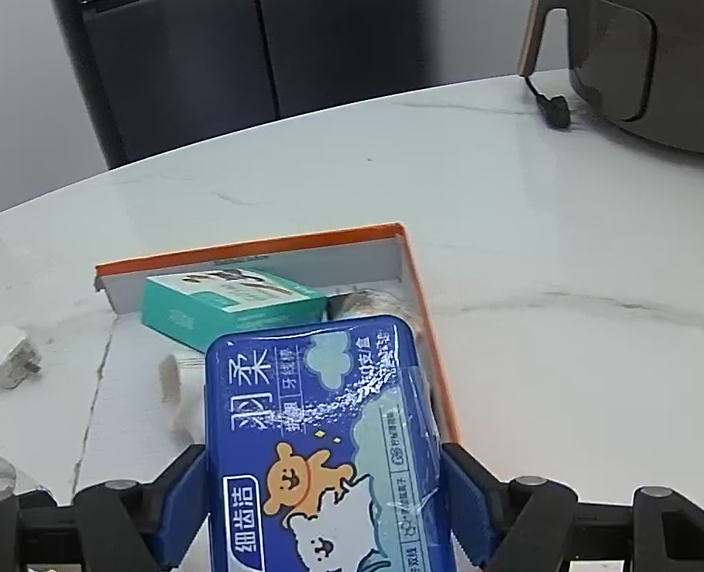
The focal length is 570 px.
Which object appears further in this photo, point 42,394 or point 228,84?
point 228,84

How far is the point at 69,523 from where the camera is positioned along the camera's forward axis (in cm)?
8.2

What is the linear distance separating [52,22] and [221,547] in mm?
1311

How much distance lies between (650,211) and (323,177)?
1.013 feet

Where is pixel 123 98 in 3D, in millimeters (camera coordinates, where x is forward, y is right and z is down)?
(1258, -536, -453)

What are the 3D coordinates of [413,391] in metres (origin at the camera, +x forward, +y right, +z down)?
(0.135, 0.015, 0.025)

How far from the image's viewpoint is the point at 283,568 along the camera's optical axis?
0.111m

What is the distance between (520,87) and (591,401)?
0.481 meters

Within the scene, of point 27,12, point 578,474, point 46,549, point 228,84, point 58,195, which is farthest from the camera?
point 228,84

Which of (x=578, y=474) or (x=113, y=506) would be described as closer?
(x=113, y=506)

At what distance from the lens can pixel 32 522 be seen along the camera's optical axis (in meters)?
0.080

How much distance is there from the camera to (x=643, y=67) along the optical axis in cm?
48.6

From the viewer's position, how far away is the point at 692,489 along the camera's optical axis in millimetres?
276

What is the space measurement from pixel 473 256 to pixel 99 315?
30.1cm

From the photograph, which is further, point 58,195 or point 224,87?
point 224,87

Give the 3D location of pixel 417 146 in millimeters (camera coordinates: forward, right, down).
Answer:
(582, 68, -142)

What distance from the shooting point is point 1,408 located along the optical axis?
368 mm

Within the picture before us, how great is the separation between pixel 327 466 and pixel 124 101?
53.16 inches

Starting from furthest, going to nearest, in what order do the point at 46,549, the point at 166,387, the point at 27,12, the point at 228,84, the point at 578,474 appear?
the point at 228,84
the point at 27,12
the point at 166,387
the point at 578,474
the point at 46,549

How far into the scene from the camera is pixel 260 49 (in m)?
1.312

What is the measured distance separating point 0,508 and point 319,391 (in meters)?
0.076

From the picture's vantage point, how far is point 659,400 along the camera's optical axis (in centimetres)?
32.6

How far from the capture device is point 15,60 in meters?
1.079
